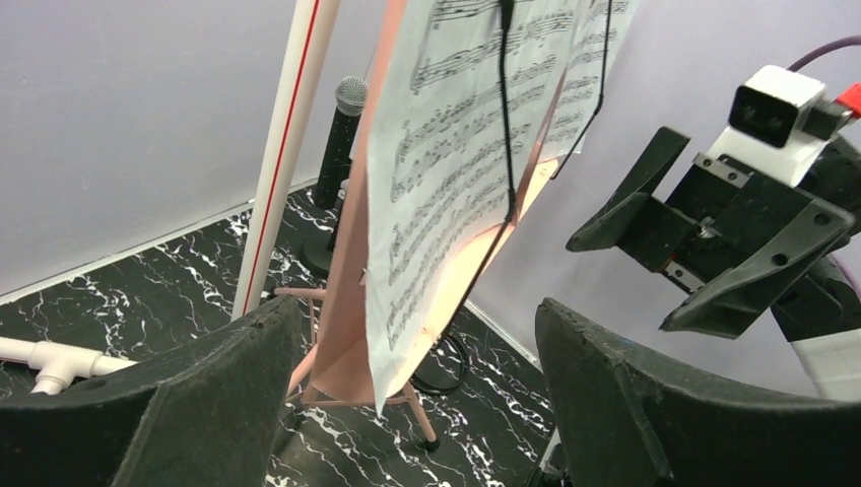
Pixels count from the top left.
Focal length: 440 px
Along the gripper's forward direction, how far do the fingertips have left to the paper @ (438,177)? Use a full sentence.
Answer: Counting only the direction the gripper points, the paper @ (438,177) is ahead of the jaw tips by 0.07 m.
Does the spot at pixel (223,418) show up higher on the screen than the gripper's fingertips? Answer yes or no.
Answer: No.
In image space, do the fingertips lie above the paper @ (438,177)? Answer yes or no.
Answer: No.
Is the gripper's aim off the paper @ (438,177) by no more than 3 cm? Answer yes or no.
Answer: Yes.
